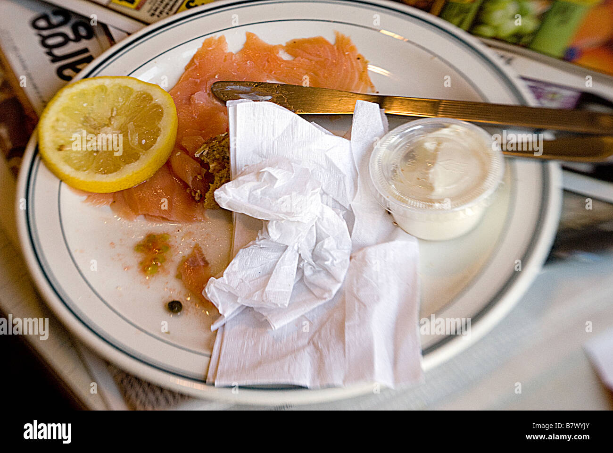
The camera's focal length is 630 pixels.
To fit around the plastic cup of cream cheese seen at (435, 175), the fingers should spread 0.057m.
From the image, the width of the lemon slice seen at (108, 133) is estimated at 0.068m.
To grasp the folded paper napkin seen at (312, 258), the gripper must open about 0.087m.
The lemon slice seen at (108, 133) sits 0.312m from the camera.
